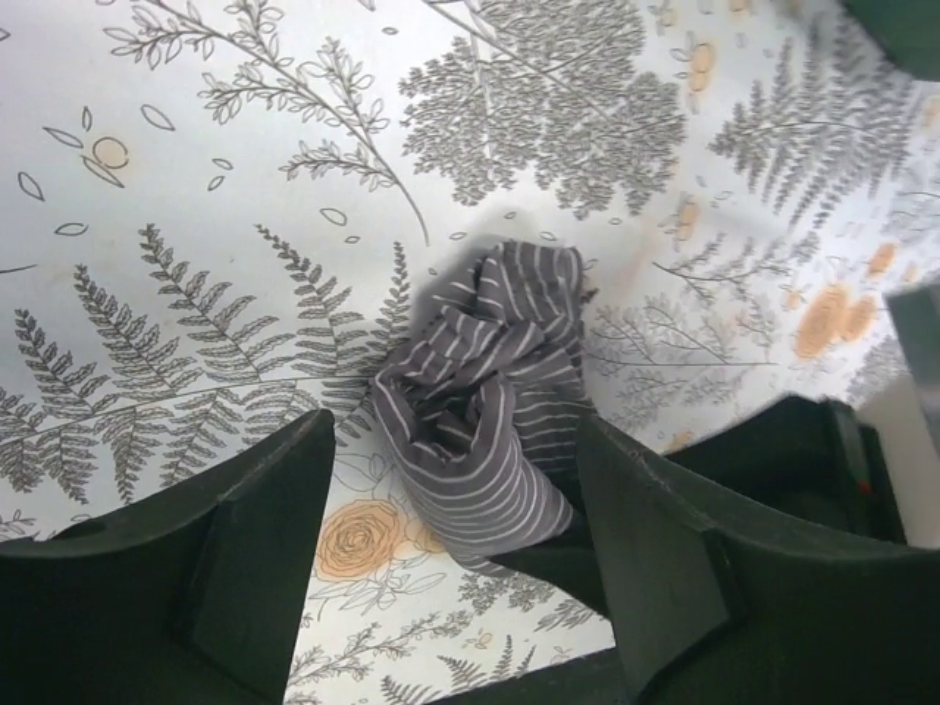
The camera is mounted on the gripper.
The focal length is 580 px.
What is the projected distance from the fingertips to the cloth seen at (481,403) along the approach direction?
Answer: About 34 millimetres.
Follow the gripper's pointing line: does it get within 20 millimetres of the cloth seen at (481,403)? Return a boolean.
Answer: False
